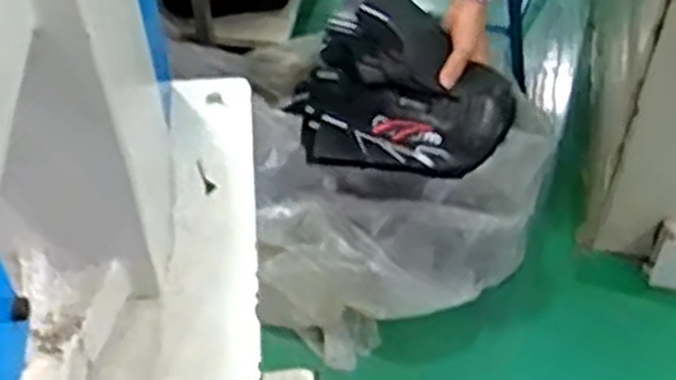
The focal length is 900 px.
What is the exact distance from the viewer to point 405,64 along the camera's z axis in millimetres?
1150

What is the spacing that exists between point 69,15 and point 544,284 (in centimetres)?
103.4

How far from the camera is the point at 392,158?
113.3cm

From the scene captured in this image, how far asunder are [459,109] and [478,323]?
14.08 inches

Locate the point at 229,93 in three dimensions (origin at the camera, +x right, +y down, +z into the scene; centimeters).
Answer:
(-8.5, -7.6, 70.7)

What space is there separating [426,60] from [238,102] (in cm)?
49.8

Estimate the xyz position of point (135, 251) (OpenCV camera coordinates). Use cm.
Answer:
(-12.3, 3.7, 55.1)

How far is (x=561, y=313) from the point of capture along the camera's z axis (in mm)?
1314

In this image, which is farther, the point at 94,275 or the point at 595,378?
the point at 595,378

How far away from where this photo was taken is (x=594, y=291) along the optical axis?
1.313m

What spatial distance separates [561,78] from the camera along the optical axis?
1716 mm

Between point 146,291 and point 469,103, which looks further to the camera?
point 469,103

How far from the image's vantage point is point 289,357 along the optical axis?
4.091 ft

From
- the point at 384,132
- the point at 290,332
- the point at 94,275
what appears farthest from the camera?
the point at 290,332

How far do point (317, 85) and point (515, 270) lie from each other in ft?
1.458

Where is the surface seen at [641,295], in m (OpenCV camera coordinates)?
(0.438, 0.152, 1.297)

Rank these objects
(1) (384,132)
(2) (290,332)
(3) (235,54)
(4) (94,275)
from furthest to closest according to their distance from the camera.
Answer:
(3) (235,54)
(2) (290,332)
(1) (384,132)
(4) (94,275)

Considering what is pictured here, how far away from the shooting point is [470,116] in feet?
3.717

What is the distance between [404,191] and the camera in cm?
129.6

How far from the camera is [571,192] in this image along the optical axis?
1427 mm

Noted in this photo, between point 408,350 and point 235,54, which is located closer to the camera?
point 408,350

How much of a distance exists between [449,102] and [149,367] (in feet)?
2.242

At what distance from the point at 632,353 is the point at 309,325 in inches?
18.23
